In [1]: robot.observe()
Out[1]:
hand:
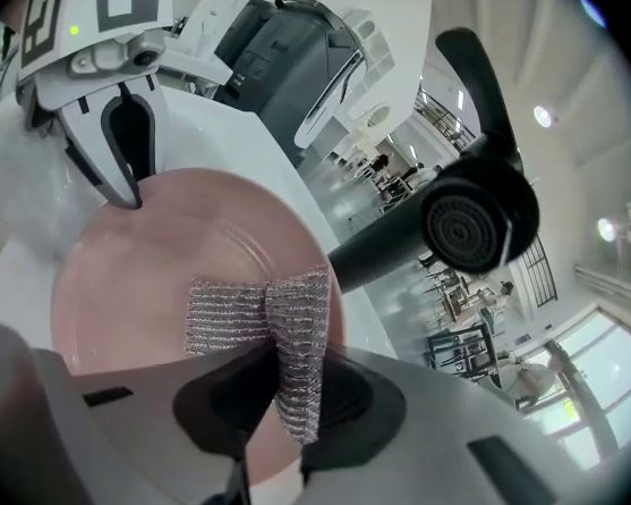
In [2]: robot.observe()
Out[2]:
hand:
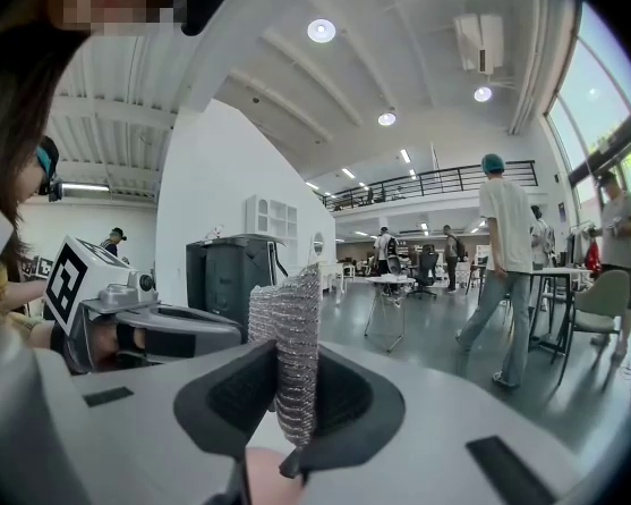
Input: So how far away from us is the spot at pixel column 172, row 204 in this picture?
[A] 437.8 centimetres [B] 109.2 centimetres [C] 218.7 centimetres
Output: [B]
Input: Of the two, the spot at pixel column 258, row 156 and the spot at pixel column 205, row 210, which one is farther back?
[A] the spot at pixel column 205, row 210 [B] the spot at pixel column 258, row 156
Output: [B]
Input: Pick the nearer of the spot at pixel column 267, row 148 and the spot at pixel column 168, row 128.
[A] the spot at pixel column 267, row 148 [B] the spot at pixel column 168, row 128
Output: [B]
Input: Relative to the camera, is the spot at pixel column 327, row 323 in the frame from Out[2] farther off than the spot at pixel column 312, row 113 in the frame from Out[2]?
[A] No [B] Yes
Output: [A]
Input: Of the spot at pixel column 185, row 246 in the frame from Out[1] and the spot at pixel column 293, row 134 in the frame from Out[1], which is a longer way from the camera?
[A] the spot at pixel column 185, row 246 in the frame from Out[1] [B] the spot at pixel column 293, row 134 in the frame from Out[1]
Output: [B]
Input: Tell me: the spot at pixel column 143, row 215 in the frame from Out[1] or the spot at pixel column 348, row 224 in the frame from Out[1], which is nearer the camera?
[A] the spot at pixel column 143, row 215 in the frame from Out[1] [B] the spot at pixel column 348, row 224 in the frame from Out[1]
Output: [A]
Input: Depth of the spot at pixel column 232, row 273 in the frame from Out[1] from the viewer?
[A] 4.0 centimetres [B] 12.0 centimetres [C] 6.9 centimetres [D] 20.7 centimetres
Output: [B]
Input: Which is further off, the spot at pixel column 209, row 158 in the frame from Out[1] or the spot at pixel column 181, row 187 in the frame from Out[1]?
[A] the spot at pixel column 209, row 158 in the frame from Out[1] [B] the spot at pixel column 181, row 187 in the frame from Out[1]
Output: [A]
